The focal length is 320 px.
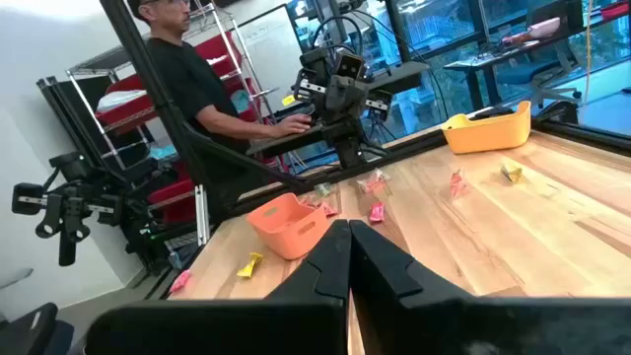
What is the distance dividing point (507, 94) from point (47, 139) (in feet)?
13.131

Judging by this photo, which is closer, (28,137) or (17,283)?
(28,137)

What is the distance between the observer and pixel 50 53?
7.744 feet

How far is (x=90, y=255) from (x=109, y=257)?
130 millimetres

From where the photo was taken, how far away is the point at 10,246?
2.318 m

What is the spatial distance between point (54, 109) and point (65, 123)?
112mm

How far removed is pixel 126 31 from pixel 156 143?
2322mm

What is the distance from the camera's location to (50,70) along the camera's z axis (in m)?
2.335

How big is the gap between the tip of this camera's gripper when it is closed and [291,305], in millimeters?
75

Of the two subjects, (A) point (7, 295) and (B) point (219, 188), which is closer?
(B) point (219, 188)

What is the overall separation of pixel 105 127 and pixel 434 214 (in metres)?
2.718

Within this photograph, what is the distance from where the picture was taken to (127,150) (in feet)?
8.440

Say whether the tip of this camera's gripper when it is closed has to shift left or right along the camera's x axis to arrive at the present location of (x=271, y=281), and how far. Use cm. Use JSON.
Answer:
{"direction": "left", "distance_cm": 8.4}

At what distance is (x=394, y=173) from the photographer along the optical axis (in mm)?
690

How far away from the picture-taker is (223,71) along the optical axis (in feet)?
7.712

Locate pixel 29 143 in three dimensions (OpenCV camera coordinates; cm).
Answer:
(-193.0, -23.0, 209.4)

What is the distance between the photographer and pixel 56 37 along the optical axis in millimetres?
2421

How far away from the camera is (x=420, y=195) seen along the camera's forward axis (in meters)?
0.550

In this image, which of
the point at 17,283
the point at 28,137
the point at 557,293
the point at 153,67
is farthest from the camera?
the point at 17,283

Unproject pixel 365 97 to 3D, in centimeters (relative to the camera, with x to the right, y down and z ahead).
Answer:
(7.5, -14.1, 56.0)

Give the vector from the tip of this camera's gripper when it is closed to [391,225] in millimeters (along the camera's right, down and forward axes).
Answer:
(97, 54, 387)

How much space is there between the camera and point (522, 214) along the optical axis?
402 mm

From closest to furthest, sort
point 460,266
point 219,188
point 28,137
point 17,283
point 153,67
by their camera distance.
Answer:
point 460,266
point 153,67
point 219,188
point 28,137
point 17,283

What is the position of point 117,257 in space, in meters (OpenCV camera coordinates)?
(-1.638, 0.636, 2.552)

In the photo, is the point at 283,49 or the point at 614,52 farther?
the point at 614,52

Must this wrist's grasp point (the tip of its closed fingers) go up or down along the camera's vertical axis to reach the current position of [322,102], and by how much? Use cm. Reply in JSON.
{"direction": "up", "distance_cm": 16.1}

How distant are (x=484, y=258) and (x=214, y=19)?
8.397ft
